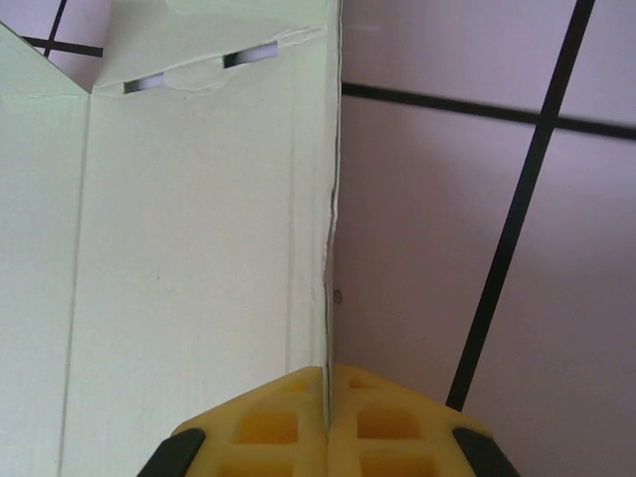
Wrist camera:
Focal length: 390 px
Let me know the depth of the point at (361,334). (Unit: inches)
~4.2 inches
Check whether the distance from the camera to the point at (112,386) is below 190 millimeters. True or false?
True
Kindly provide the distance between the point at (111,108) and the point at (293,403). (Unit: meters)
~0.134 meters
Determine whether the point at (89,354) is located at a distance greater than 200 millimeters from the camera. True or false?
False
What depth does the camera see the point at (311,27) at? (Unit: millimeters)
~124 millimeters
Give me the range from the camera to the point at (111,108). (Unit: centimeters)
~14.9 centimeters
